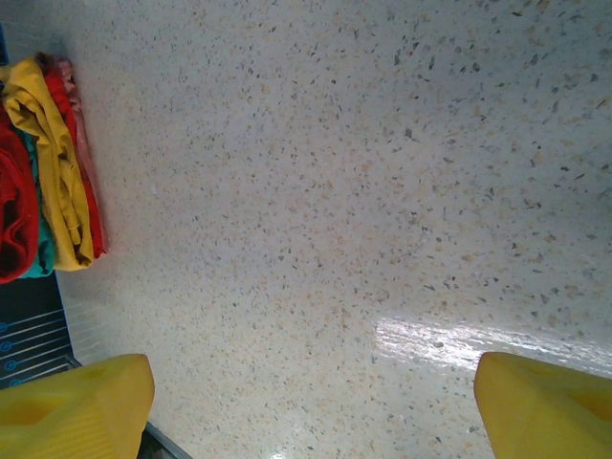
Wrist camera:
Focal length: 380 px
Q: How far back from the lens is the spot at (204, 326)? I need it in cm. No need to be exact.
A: Approximately 32 cm
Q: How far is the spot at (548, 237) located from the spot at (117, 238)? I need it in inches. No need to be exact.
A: Approximately 16 in
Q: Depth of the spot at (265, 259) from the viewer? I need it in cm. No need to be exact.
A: Approximately 24 cm
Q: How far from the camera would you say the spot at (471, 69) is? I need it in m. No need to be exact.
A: Approximately 0.14 m
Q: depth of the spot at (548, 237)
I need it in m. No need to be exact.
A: Approximately 0.13 m
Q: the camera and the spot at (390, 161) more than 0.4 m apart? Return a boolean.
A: False
